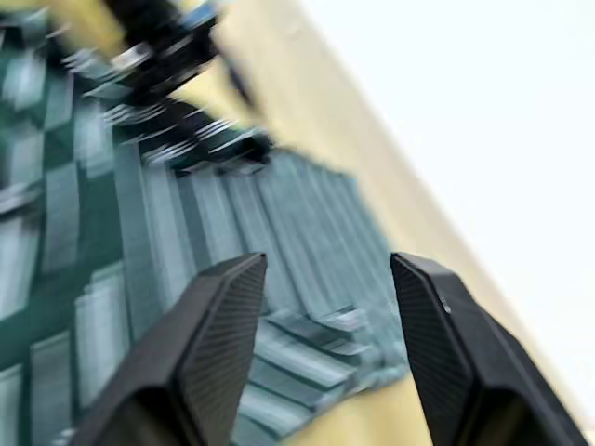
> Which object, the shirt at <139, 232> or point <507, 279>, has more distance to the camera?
Given the shirt at <139, 232> and point <507, 279>, the farther one from the lens is point <507, 279>.
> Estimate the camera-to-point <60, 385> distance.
Point <60, 385> is at a depth of 0.138 m.
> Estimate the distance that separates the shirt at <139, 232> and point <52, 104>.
The 3D distance between the shirt at <139, 232> and point <52, 104> comes to 0.123 m.
